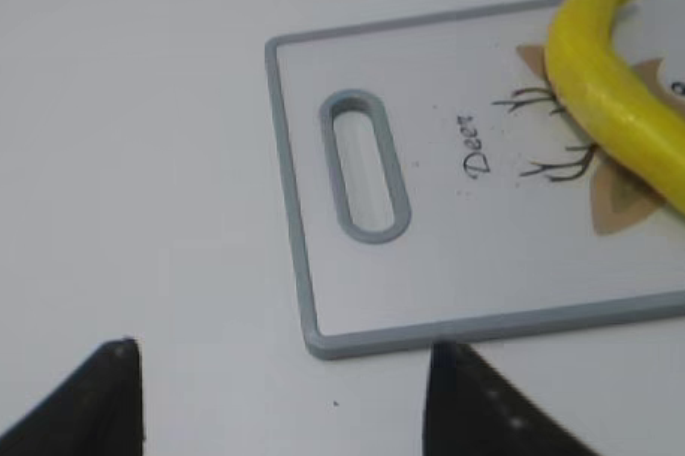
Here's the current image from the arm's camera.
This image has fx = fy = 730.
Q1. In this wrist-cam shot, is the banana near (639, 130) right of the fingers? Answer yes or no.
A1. yes

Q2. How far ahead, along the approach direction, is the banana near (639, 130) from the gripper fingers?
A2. around 27.2 centimetres

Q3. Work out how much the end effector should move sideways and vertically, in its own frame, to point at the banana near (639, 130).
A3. 18.8 centimetres right, then 2.8 centimetres down

